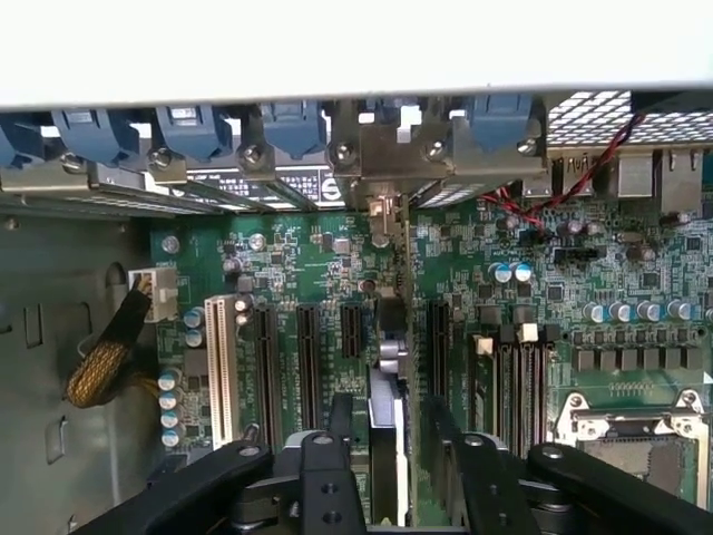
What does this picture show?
It shows the inside of an open computer case, with a gripper reaching in over the green circuit board.

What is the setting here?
Inside an open metal computer case

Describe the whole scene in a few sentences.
A green circuit board with several slots and many small components sits inside an open metal case. Black gripper parts reach in from the bottom edge, and blue clips line the metal frame near the top. A thick bundled cable in a dark sleeve is plugged in on the left, and thin red and black wires run across the upper right.

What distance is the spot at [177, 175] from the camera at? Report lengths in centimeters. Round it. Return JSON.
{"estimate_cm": 10}

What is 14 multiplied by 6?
14 multiplied by 6 is 84.

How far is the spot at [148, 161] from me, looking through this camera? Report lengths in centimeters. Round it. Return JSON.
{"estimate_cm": 10}

